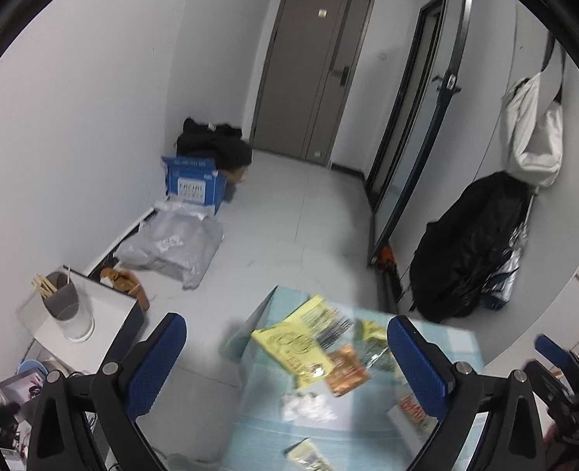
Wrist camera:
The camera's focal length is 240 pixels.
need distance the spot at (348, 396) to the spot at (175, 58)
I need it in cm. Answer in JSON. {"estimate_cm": 131.5}
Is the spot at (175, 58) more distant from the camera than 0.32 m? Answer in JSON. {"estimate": true}
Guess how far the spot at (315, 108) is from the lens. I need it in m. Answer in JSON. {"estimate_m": 2.144}
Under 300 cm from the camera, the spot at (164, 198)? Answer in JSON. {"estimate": true}
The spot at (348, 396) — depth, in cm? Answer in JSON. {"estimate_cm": 25.6}
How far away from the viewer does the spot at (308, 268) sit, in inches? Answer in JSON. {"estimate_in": 43.3}
